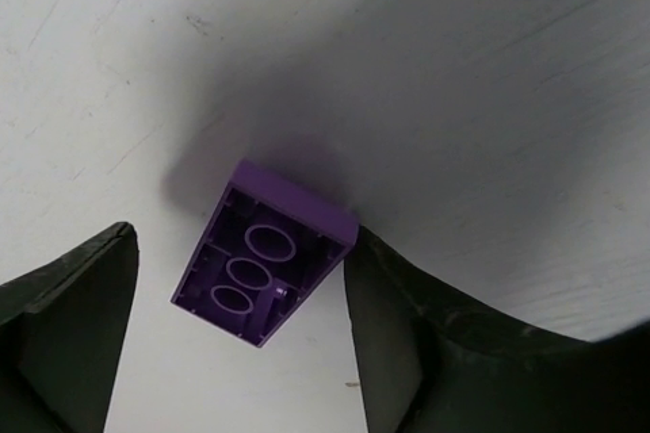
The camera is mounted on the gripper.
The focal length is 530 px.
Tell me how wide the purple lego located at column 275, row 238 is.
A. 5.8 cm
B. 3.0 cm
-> B
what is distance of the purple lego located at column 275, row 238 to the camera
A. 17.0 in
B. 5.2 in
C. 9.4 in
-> B
